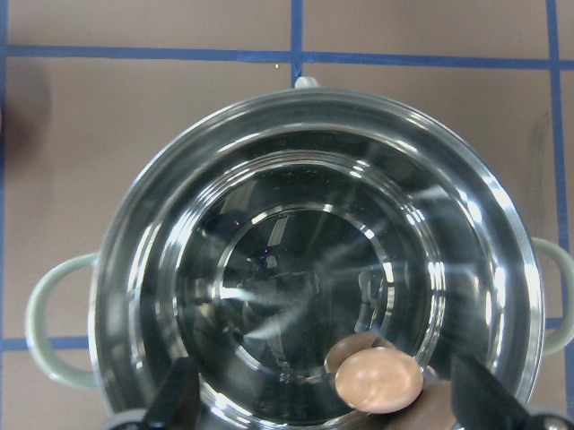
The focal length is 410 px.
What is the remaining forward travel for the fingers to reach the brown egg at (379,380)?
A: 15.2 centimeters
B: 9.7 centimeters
B
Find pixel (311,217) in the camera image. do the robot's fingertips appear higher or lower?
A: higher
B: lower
B
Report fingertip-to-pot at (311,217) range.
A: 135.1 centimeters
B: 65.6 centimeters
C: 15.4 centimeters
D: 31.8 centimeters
C
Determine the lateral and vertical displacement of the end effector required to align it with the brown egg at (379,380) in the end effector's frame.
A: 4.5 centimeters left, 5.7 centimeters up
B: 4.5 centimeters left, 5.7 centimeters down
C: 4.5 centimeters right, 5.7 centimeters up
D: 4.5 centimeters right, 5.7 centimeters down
D
